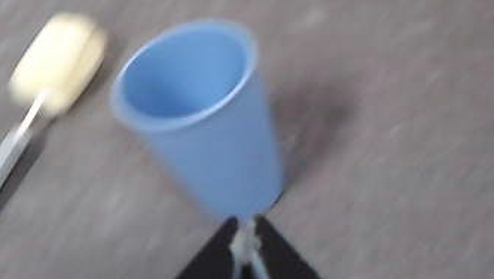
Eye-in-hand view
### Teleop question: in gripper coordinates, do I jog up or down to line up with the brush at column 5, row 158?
down

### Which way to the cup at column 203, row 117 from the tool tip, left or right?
left

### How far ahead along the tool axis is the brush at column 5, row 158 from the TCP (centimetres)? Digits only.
33.3

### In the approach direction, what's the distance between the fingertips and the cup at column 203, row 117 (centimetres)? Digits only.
19.4

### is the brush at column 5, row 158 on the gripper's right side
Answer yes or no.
No.

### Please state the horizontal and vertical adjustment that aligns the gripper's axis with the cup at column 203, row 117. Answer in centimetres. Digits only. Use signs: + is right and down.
(-2.1, 5.4)

